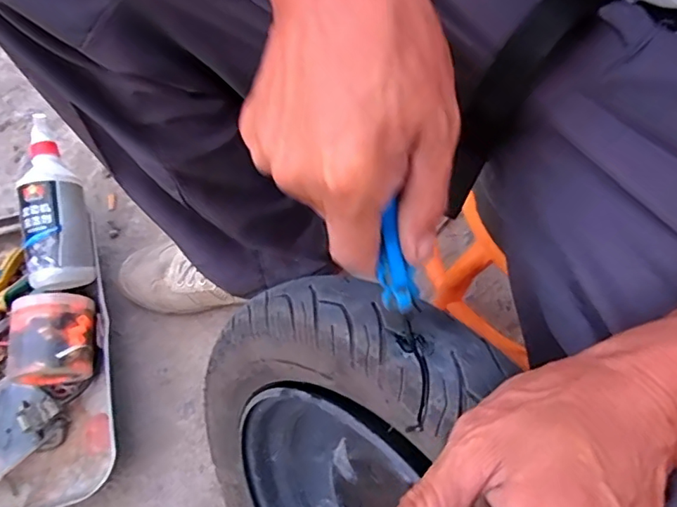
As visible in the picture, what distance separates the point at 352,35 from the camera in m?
0.206

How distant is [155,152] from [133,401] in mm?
355

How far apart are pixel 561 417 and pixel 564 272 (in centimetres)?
11.9

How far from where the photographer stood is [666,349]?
0.230 m

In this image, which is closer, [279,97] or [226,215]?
[279,97]

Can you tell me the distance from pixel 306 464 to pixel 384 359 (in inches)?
9.09

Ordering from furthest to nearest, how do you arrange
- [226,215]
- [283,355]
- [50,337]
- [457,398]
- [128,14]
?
1. [50,337]
2. [226,215]
3. [283,355]
4. [128,14]
5. [457,398]

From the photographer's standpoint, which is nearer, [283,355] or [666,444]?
[666,444]

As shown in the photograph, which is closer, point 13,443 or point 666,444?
point 666,444

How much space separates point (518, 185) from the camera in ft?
1.026

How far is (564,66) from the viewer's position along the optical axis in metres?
0.302

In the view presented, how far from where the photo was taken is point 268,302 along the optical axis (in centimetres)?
36.6

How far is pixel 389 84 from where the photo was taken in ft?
0.678

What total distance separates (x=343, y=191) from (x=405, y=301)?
3.08 inches

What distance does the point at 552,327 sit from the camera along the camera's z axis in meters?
0.327

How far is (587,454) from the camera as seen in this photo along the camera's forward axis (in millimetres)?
196

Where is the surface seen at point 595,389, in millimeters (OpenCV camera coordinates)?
(104, 55, 223)

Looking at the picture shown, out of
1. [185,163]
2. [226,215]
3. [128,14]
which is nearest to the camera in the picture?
[128,14]

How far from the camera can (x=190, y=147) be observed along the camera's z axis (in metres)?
0.399

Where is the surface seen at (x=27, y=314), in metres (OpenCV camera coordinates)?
(-0.336, 0.066, 0.578)

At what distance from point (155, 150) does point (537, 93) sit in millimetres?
257

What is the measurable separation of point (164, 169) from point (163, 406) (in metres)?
0.326

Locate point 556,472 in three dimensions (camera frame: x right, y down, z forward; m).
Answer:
(0.075, 0.075, 0.187)
